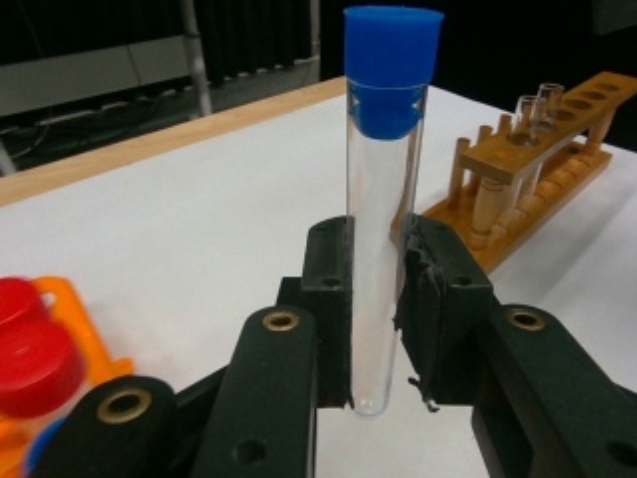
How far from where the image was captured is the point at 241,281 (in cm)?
29.5

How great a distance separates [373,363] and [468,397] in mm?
23

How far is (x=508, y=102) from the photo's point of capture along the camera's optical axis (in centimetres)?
101.1

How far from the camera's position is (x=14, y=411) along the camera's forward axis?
9.6cm

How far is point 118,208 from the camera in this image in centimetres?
36.5

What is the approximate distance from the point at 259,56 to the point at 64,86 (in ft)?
3.775

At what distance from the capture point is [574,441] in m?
0.048

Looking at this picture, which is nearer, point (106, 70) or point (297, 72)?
point (106, 70)

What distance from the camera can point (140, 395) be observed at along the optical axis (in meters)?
0.063

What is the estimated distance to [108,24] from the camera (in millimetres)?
1786

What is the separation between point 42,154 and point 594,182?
1915 millimetres

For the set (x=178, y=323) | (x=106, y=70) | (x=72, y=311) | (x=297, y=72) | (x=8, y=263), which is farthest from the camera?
(x=297, y=72)

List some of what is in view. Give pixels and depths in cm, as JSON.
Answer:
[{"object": "blue-capped tube", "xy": [385, 198], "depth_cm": 7.3}]

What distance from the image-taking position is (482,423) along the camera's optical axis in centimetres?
7.6

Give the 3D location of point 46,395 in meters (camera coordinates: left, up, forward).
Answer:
(0.060, -0.035, 0.097)

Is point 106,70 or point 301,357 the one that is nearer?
point 301,357

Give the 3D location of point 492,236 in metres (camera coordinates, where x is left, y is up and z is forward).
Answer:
(-0.124, 0.002, 0.301)

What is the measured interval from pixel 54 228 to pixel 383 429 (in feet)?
0.948
